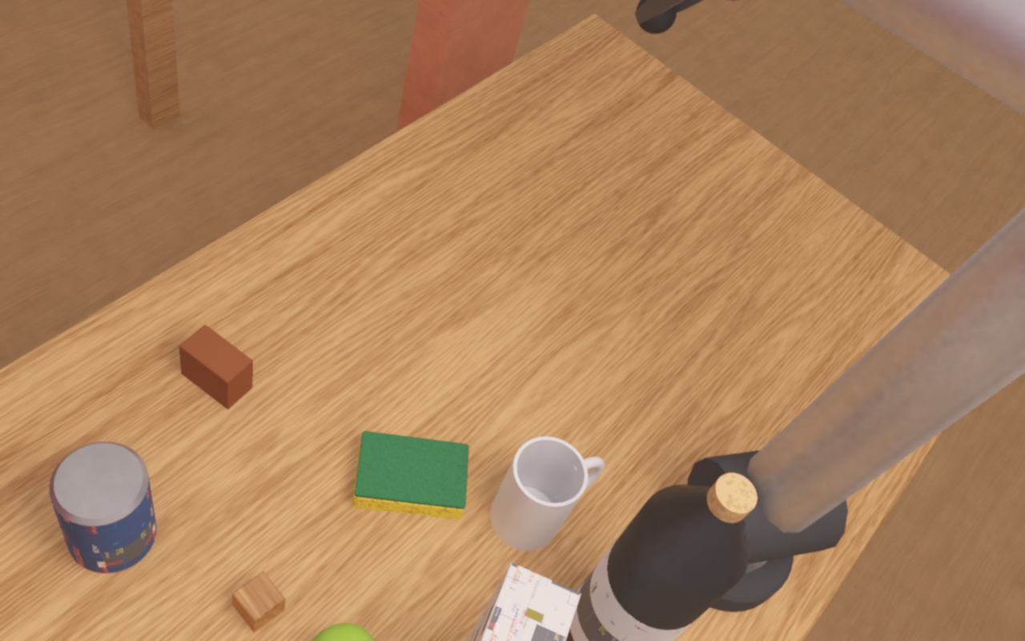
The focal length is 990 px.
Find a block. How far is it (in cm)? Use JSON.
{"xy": [259, 602], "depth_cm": 83.9}
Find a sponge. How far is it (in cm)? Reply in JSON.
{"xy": [411, 475], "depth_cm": 93.9}
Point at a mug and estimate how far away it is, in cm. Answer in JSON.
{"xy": [546, 481], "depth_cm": 97.2}
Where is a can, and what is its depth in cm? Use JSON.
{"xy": [104, 506], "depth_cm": 77.7}
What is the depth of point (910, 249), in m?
1.33
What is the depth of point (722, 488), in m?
0.68
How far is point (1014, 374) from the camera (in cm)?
62.9
